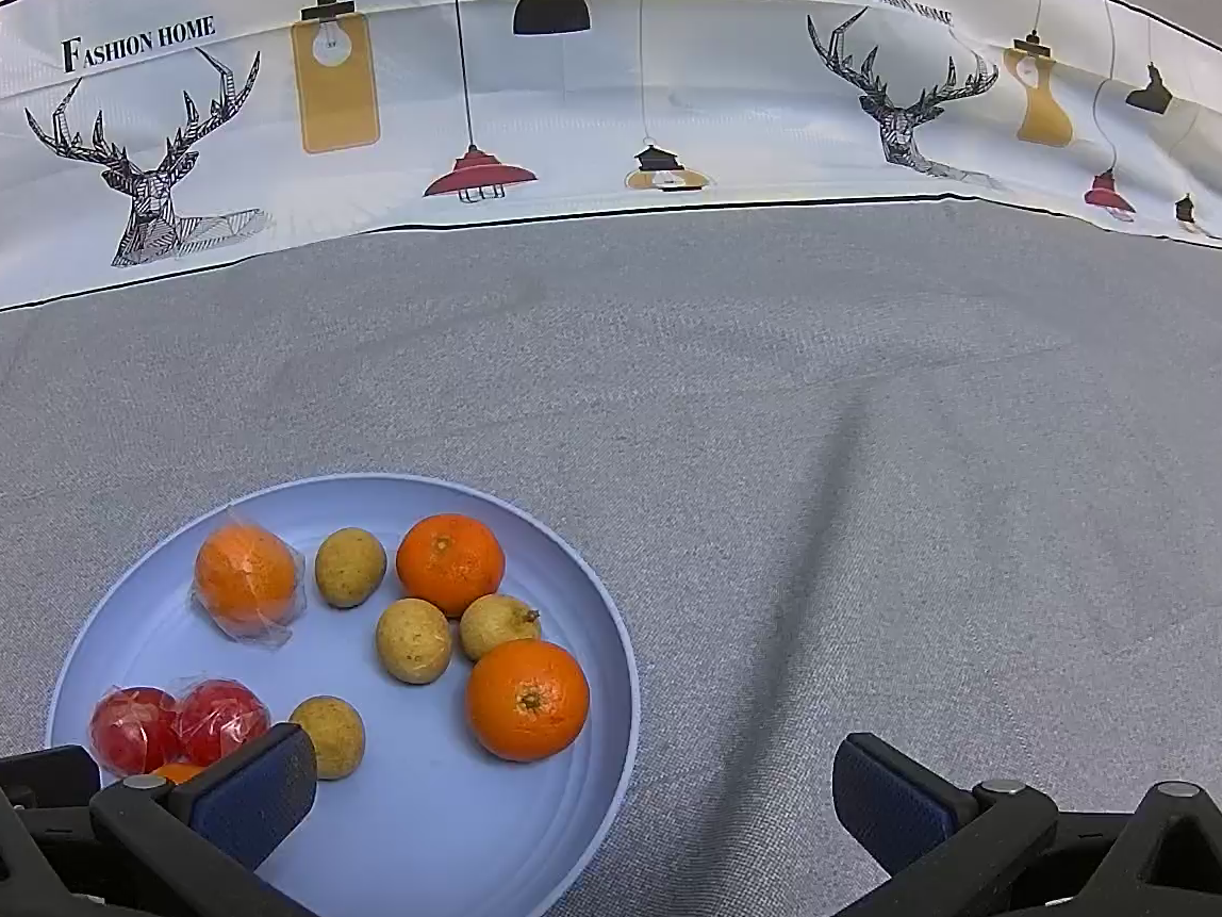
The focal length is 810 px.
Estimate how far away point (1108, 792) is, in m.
0.24
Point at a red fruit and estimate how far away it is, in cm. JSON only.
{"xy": [131, 730], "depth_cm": 22.5}
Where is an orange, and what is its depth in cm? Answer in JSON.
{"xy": [527, 691], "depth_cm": 23.9}
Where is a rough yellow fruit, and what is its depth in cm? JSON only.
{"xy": [497, 620], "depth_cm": 26.6}
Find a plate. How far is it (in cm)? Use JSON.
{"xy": [444, 846], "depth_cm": 23.3}
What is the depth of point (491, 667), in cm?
24.6
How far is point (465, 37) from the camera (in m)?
0.51
